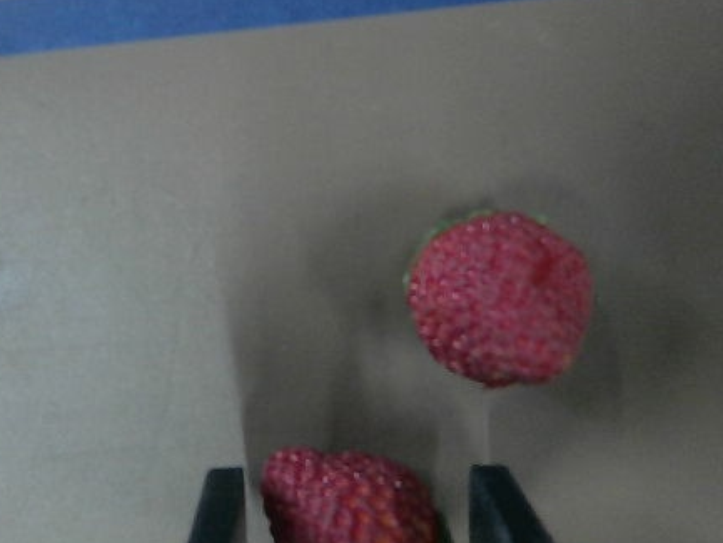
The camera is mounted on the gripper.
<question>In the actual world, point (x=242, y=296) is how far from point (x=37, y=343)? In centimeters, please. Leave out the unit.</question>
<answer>4.2</answer>
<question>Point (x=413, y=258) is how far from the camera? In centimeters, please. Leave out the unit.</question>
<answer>15.0</answer>
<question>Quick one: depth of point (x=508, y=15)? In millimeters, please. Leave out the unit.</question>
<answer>140</answer>
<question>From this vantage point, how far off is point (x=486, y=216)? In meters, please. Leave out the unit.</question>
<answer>0.138</answer>
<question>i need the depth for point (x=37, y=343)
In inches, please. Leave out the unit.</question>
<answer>5.9</answer>
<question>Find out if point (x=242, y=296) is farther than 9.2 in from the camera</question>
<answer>No</answer>
